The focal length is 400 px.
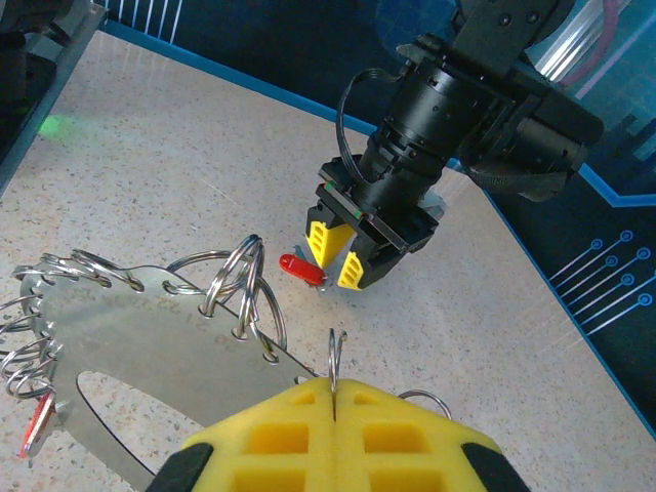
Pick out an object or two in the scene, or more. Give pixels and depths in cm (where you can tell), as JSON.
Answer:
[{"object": "flat grey keyring", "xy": [154, 347]}, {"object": "red key", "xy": [300, 269], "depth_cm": 38.4}]

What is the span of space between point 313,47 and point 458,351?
536mm

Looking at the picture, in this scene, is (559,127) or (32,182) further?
(32,182)

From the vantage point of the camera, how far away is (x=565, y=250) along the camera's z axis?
685 mm

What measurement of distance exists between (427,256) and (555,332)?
0.708 feet

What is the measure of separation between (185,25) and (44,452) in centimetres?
61.0

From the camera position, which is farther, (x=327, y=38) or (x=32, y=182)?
(x=327, y=38)

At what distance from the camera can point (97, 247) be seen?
0.302 metres

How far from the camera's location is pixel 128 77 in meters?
0.481

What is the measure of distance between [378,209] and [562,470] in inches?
12.33

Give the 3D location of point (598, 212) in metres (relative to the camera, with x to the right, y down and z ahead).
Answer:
(0.439, -0.061, 0.649)

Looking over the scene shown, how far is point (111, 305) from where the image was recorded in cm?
11.2

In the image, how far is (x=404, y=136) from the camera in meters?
0.263

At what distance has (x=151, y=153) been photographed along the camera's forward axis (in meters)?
0.407

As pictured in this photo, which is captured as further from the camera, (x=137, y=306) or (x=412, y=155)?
(x=412, y=155)

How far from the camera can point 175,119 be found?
0.467 metres

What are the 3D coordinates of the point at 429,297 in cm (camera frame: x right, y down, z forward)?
(11.7, 5.5, 46.6)

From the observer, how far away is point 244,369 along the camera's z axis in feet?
0.359
